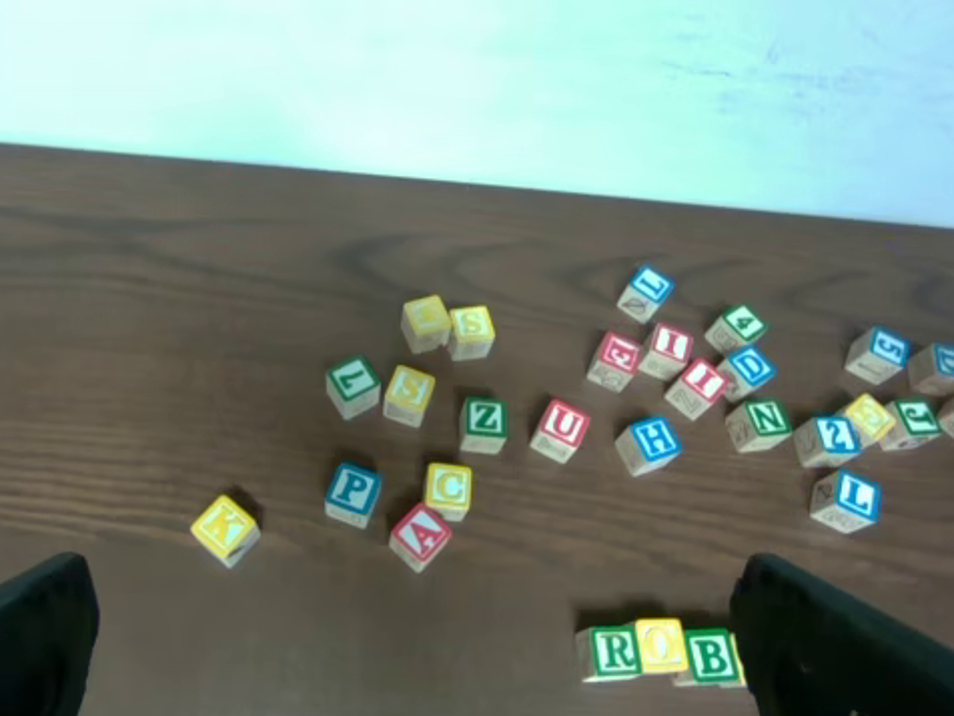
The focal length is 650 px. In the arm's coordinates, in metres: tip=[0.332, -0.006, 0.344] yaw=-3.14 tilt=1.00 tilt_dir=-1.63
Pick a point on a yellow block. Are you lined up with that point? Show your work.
Yellow block: at (660, 640)
Spot straight below the gripper: (346, 712)
Offset right in the picture ≈ 0.191 m
Offset up in the picture ≈ 0.041 m
Picture right, in the arm's axes = (cos(yaw), sin(yaw)) = (cos(-3.14), sin(-3.14)) = (-1.000, -0.002)
Picture up, in the arm's axes = (-sin(yaw), cos(yaw)) = (0.002, -1.000)
Move = offset right · picture right + offset up · picture up = 0.191 · (-1.000, -0.002) + 0.041 · (0.002, -1.000) = (-0.191, -0.041) m
New position = tip + move = (0.332, -0.006) + (-0.191, -0.041) = (0.141, -0.047) m
Distance to move = √((-0.191)² + (-0.041)²) = 0.195 m
Lined up (within 0.02 m)? 0.195 ≥ 0.02, so no
